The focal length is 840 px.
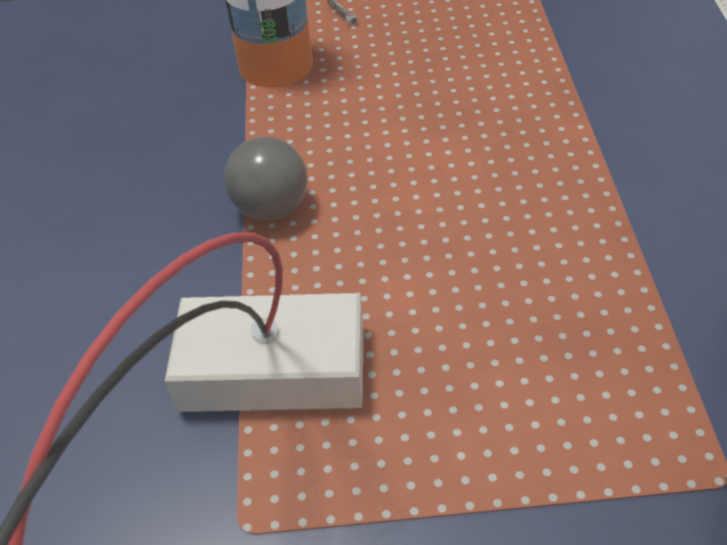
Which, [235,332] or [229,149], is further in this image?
[229,149]

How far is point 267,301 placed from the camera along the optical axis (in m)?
0.47

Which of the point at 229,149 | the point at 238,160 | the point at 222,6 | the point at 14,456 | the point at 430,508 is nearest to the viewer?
the point at 430,508

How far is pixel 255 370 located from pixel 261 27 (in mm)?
293

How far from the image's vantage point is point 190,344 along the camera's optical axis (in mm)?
457

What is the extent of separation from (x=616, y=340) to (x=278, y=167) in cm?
22.9

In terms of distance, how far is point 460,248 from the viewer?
1.767 ft

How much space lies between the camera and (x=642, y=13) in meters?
0.70

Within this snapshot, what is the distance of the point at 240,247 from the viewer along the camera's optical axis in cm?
55.2

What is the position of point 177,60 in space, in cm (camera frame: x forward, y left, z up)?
(69.5, 15.4, 17.6)

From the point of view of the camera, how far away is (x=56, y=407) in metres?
0.22

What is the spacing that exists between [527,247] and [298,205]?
156mm

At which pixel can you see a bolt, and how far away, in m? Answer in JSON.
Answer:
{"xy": [343, 12], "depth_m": 0.714}

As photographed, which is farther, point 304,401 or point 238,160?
point 238,160

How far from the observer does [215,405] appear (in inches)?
18.19

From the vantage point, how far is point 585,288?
1.678 ft

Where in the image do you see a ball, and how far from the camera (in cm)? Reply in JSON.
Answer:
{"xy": [265, 178], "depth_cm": 52.4}

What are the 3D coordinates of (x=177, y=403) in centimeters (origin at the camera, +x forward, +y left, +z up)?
(46.1, 10.2, -7.2)

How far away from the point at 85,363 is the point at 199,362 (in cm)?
22.7
